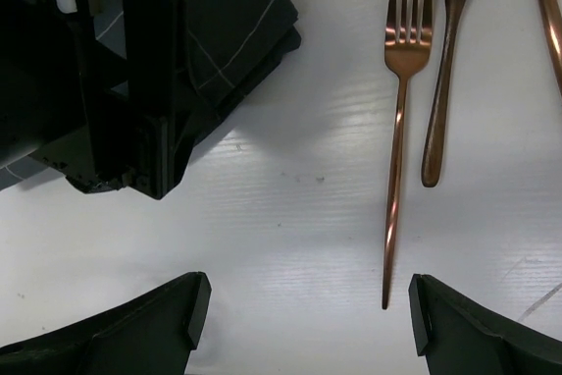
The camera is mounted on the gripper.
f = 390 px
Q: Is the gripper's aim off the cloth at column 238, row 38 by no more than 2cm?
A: no
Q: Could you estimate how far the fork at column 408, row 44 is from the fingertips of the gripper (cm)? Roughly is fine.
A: 16cm
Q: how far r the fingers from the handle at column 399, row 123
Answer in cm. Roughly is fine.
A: 13cm
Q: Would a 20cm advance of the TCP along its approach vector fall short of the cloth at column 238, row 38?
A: no
